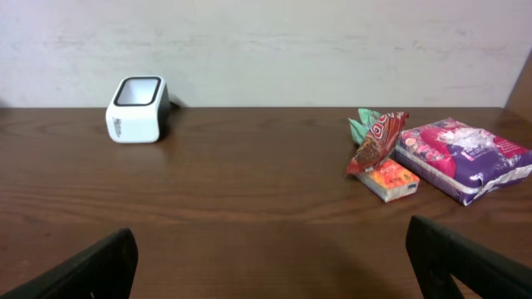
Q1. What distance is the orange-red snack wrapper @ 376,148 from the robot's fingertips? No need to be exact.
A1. Approximately 32cm.

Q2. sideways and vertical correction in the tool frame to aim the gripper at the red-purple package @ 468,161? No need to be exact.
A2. 25cm to the right; 8cm down.

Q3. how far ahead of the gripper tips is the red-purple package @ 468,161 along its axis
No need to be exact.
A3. Approximately 23cm.

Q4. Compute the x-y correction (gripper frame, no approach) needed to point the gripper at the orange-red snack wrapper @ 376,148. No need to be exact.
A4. 15cm to the right; 8cm down.

